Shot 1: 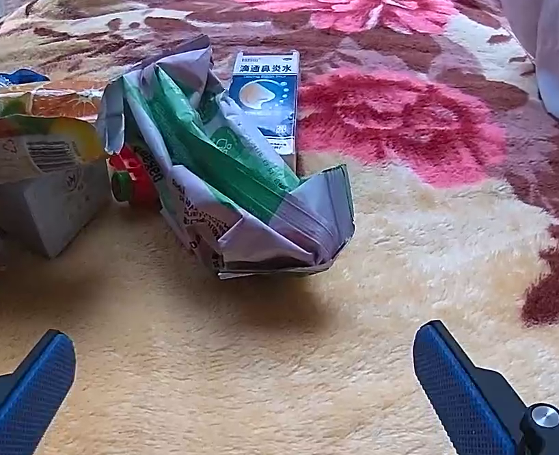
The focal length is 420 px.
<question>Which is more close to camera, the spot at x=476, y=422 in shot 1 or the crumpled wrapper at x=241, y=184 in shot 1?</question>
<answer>The spot at x=476, y=422 in shot 1.</answer>
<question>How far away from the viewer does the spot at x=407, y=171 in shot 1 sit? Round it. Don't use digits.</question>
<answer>Thirty centimetres.</answer>
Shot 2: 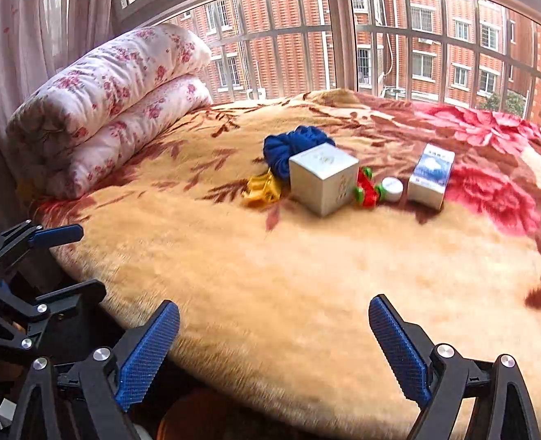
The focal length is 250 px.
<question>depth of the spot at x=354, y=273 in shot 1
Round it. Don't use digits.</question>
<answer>Twenty-two centimetres.</answer>
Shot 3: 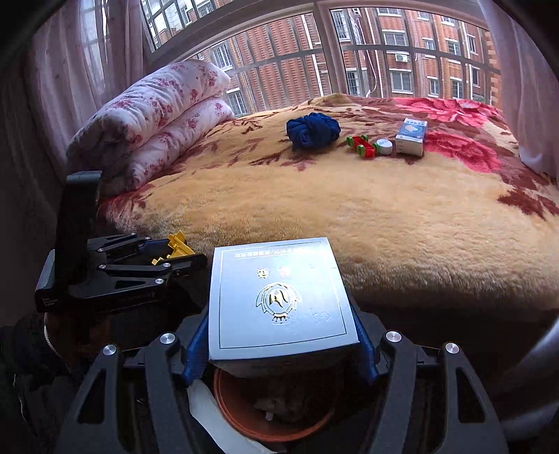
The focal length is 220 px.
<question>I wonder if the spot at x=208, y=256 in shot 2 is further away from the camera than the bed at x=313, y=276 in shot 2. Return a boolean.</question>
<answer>True</answer>
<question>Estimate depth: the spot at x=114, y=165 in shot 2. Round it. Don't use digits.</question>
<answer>Fifty centimetres.</answer>
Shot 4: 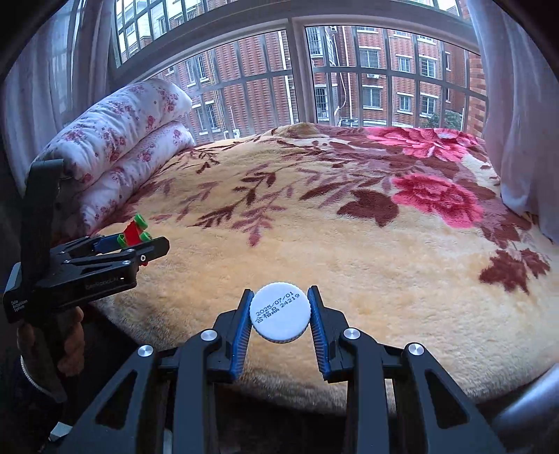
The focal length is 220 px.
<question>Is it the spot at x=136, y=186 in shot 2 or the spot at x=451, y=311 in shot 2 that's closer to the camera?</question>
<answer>The spot at x=451, y=311 in shot 2.</answer>
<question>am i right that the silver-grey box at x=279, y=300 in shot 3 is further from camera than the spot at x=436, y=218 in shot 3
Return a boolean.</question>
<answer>False</answer>
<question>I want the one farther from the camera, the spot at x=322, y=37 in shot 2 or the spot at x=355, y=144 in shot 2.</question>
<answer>The spot at x=322, y=37 in shot 2.</answer>
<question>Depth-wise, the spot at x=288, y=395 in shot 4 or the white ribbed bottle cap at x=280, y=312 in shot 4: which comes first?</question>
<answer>The white ribbed bottle cap at x=280, y=312 in shot 4.</answer>
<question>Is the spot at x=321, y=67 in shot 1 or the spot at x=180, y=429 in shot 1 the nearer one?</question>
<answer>The spot at x=180, y=429 in shot 1.</answer>
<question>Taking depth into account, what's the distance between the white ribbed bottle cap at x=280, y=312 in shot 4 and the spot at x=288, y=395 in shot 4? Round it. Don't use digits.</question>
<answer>Ten centimetres.</answer>
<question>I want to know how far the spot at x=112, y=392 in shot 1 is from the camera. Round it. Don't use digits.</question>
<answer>Fifteen centimetres.</answer>
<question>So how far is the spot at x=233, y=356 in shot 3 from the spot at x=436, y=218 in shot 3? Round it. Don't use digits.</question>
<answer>Twenty-one centimetres.</answer>
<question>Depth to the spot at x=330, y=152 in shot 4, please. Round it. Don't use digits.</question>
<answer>Forty-nine centimetres.</answer>
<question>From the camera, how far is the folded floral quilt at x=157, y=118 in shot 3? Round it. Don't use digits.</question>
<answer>Forty-five centimetres.</answer>
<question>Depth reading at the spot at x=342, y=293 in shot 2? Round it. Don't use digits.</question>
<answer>Nineteen centimetres.</answer>
